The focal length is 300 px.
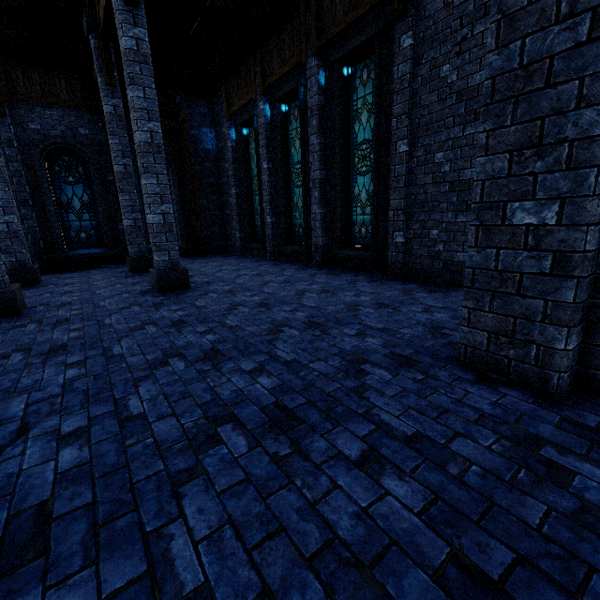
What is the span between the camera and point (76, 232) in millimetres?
12211

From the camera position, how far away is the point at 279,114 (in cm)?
1027

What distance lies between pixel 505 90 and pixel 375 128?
5503mm

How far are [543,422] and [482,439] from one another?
53cm

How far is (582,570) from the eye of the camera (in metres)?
1.24

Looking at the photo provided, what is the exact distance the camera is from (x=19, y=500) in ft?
5.54

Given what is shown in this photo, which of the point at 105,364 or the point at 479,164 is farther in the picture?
the point at 105,364

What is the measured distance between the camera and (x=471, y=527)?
4.71 feet

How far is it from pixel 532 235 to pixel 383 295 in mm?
3480

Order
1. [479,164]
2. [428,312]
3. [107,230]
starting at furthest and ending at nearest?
1. [107,230]
2. [428,312]
3. [479,164]

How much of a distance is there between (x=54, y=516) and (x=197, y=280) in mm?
6983

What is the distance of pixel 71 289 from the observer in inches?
307

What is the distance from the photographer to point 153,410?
2.47 m

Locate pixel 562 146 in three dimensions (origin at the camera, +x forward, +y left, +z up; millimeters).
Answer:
(2078, -1822, 1062)

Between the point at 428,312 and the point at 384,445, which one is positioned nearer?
the point at 384,445

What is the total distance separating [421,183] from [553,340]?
16.4 feet

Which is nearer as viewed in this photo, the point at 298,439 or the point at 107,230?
the point at 298,439

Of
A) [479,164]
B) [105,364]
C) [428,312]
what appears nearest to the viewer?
[479,164]

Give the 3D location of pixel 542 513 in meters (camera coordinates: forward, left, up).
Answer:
(1.49, -1.20, -1.06)

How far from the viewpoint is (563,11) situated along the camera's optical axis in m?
1.96

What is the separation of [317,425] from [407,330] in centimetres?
224

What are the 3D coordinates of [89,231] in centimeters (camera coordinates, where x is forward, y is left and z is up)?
(1245, 874, 286)

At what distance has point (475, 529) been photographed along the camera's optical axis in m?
1.42
